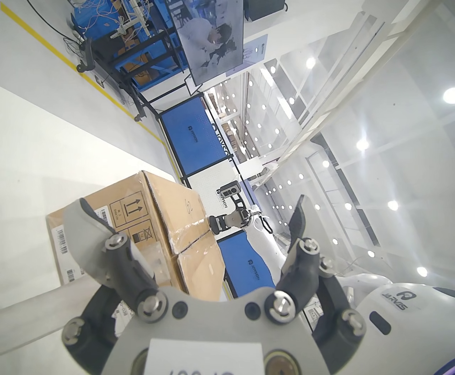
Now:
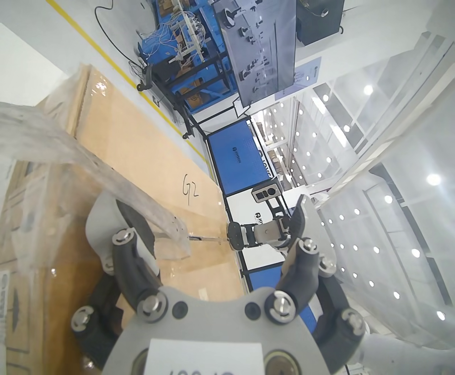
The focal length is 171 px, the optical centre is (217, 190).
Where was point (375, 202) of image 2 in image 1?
[315, 167]
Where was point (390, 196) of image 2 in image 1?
[327, 161]
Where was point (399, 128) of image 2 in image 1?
[334, 102]
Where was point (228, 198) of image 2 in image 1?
[189, 178]
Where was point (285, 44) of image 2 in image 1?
[234, 23]
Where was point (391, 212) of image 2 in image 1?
[328, 174]
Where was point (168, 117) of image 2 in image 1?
[115, 98]
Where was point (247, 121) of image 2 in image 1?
[200, 98]
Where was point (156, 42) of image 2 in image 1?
[92, 13]
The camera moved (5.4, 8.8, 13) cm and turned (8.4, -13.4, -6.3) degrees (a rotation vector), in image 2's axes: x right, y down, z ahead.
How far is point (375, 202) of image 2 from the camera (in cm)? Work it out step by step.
Same point in image 1: (315, 167)
Lens distortion: too large to triangulate
Depth: about 441.9 cm
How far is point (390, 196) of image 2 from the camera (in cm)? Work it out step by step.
Same point in image 1: (327, 161)
Lens distortion: too large to triangulate
Depth: about 395.2 cm
